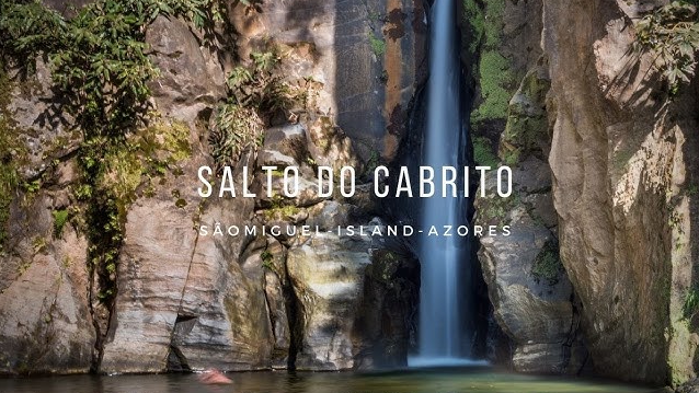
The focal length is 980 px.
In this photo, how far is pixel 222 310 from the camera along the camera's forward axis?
55.4 ft

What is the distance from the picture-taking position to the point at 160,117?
58.4 ft

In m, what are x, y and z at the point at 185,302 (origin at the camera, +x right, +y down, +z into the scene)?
(-2.80, 1.82, 16.71)

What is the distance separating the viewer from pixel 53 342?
15982mm

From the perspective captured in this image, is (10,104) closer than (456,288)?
Yes

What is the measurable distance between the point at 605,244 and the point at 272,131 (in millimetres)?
7332

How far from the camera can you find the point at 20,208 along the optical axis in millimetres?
16453

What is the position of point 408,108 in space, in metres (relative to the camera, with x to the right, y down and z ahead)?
(1.24, -1.86, 20.69)

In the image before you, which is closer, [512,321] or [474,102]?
[512,321]

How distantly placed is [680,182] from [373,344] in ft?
23.5

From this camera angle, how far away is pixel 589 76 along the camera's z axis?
1455 cm

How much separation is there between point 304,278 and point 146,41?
5235 millimetres

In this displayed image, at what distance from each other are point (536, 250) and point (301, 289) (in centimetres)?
427

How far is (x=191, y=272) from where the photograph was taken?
16918 mm

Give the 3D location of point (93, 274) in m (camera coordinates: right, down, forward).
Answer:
(-4.47, 1.36, 17.08)

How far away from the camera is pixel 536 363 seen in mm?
16475

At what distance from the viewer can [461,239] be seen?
67.0 feet

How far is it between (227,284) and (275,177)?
271cm

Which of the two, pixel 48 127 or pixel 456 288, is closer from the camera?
pixel 48 127

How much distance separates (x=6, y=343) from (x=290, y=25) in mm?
9012

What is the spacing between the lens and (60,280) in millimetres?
16367
